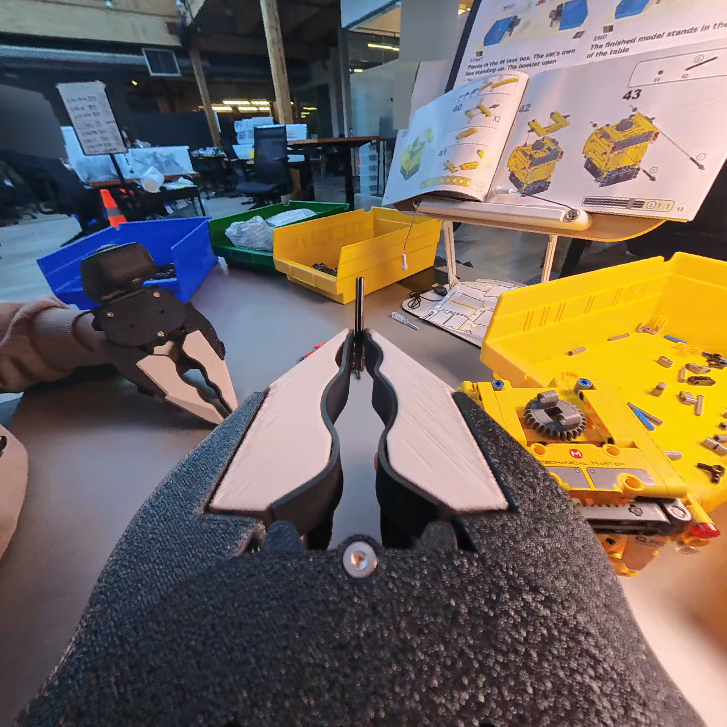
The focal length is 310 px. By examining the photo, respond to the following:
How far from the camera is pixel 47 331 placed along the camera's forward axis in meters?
0.331

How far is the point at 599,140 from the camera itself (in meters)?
0.291

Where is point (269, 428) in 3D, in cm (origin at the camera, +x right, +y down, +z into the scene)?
(-2.5, 1.8, 8.2)

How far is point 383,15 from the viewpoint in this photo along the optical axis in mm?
4529

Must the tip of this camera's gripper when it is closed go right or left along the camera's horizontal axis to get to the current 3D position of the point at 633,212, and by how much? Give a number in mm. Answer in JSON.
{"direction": "right", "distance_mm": 247}

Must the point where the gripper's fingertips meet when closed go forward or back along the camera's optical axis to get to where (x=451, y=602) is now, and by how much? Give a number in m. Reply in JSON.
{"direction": "back", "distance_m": 0.106}

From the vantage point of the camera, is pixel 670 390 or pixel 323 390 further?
pixel 670 390

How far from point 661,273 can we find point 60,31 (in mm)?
8321

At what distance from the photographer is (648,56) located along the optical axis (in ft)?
0.866

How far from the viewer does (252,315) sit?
52.6cm

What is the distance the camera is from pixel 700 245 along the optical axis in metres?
1.440

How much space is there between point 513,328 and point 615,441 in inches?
8.25

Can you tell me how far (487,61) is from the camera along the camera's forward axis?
359 millimetres

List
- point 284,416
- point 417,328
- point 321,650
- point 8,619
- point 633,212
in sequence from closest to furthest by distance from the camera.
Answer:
1. point 321,650
2. point 284,416
3. point 8,619
4. point 633,212
5. point 417,328

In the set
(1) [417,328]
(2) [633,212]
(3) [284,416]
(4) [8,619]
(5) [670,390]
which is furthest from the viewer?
(1) [417,328]

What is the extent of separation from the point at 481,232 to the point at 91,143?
11.286ft

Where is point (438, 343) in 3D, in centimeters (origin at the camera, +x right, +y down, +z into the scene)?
(10.6, -2.7, 42.8)

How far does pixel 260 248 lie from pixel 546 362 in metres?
0.595

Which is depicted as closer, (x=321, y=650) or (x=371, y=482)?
(x=321, y=650)

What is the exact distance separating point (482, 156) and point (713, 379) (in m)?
0.347

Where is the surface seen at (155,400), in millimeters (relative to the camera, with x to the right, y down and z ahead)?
(-244, 43, 358)

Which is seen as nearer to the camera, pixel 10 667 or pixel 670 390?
pixel 10 667

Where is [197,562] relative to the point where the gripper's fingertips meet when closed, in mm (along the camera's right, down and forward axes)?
(-30, 50, -98)

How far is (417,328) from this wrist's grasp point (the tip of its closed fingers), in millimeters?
320

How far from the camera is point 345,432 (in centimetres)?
30.5

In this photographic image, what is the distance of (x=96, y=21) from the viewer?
495.5 cm

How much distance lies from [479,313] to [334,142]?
341.0 cm
